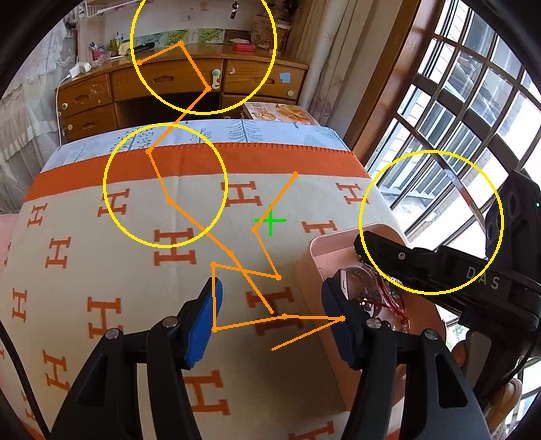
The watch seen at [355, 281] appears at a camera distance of 216 millimetres.
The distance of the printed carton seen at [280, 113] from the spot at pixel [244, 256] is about 610 millimetres.
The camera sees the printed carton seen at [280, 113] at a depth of 641 millimetres.
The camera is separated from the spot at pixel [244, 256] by 215 millimetres.
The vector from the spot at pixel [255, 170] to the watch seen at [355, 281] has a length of 201 millimetres.
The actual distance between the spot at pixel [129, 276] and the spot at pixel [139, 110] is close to 910 millimetres.
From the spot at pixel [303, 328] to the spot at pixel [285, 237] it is 103 millimetres.
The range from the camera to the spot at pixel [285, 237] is 238 millimetres.
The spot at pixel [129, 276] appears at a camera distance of 174 millimetres.
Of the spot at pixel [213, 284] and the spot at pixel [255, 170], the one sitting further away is the spot at pixel [255, 170].
